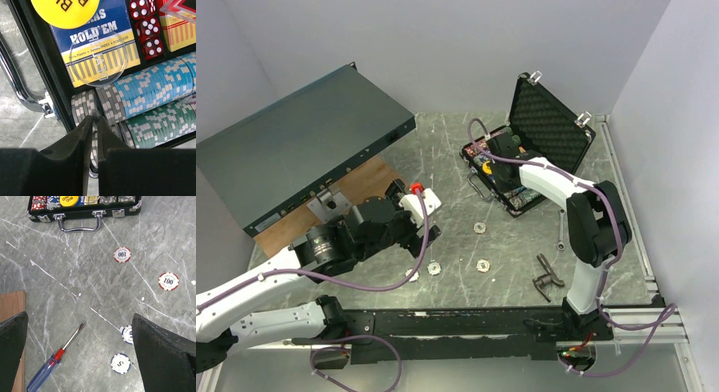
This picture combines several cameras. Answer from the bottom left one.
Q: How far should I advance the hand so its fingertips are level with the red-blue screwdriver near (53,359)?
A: 4.9cm
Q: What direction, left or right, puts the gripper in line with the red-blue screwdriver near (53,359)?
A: left
